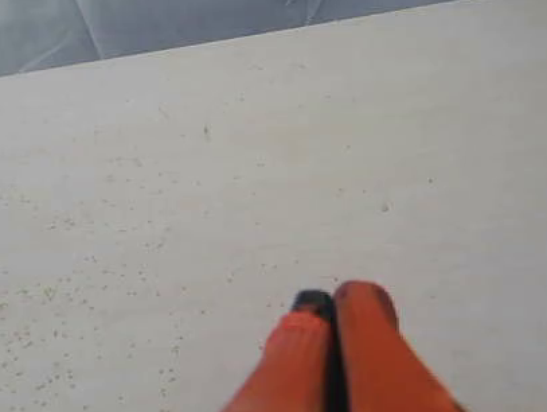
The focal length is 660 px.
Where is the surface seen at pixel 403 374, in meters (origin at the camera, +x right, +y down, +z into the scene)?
(0.017, 0.022, 0.087)

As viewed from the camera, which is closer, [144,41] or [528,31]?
[528,31]

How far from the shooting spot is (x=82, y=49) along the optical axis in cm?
81.6

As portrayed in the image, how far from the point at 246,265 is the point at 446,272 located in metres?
0.117

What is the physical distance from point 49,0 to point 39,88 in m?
0.174

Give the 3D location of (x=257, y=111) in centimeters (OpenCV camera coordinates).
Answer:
(-1.3, -7.8, 54.6)

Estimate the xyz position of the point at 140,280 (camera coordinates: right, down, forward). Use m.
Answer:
(-0.079, 0.044, 0.408)

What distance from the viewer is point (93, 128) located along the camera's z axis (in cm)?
57.2

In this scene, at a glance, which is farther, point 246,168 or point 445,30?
point 445,30

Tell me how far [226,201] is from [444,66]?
230mm

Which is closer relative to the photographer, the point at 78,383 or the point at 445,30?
the point at 78,383

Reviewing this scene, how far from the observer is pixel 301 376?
88 mm

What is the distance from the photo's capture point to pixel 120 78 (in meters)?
0.644

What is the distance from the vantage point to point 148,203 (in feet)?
1.540

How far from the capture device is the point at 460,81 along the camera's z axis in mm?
523

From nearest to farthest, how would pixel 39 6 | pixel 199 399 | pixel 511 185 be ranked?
pixel 199 399, pixel 511 185, pixel 39 6

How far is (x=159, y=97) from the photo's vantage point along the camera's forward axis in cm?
59.8

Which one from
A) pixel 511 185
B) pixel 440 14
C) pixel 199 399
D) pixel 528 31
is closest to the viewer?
pixel 199 399

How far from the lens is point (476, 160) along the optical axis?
0.437 meters

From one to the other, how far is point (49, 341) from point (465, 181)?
26.6 cm

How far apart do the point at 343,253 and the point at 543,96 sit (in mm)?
217

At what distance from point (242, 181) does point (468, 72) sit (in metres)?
0.214

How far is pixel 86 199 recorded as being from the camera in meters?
0.489
